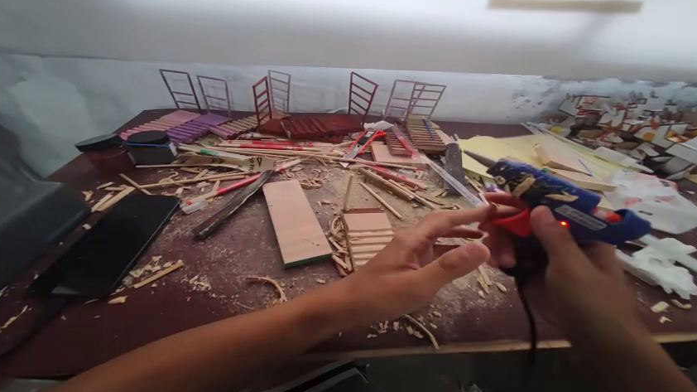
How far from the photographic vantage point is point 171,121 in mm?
516

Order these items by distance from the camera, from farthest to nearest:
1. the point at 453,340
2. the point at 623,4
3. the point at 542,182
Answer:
the point at 623,4 > the point at 453,340 > the point at 542,182

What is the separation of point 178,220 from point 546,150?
2.389ft

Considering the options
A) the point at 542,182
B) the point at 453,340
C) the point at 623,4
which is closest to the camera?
the point at 542,182

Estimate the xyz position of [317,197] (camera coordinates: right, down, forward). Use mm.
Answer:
(-47, 2, 408)

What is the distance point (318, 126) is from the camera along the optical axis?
0.516 m

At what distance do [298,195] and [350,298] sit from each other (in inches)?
8.41

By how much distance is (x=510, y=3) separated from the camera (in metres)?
0.467

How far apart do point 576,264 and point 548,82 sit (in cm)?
75.8

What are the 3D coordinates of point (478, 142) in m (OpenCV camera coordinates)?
(0.281, -0.158, 0.581)

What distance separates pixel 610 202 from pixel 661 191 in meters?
0.069

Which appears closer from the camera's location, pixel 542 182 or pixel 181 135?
pixel 542 182

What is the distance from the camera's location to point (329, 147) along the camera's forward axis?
506mm

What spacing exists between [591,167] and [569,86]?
1.043ft

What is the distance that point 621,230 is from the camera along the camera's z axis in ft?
0.609

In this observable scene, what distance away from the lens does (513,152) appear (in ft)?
1.855

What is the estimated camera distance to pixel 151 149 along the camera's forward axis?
404 millimetres

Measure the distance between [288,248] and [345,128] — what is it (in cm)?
34.1

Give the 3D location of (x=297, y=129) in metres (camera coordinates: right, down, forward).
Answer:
(-0.099, -0.173, 0.501)

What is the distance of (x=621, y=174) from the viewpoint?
502mm

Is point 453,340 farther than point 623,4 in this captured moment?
No

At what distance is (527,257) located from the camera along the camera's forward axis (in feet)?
0.756
